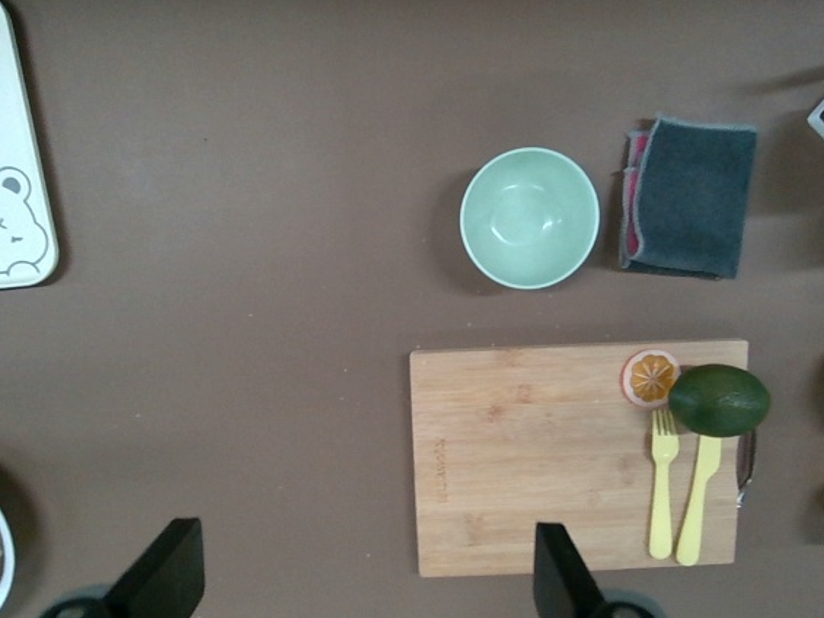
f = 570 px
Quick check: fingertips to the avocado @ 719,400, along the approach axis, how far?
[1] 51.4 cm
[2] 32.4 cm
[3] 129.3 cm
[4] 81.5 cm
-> 2
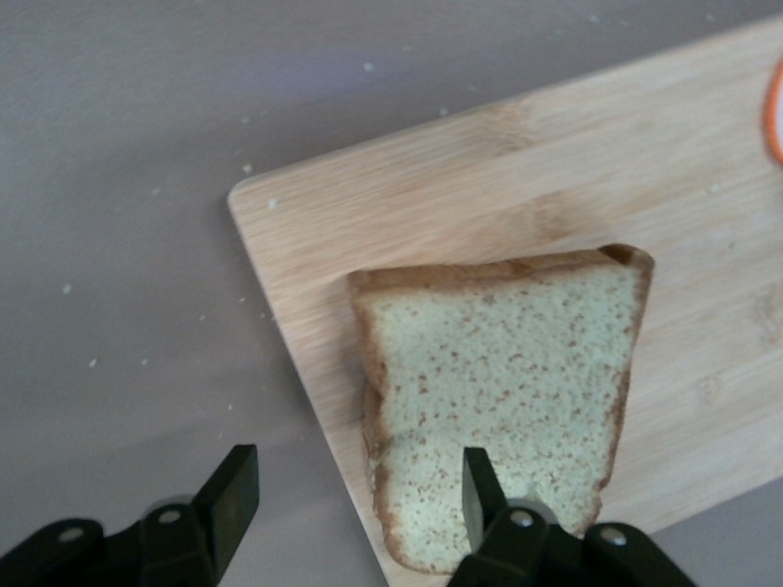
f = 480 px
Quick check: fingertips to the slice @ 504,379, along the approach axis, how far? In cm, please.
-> 2.1 cm.
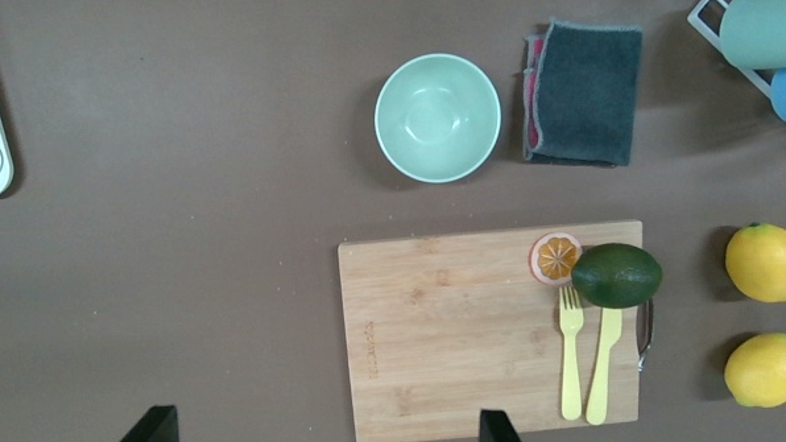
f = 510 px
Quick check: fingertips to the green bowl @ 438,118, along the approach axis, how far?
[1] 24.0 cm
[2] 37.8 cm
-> 2
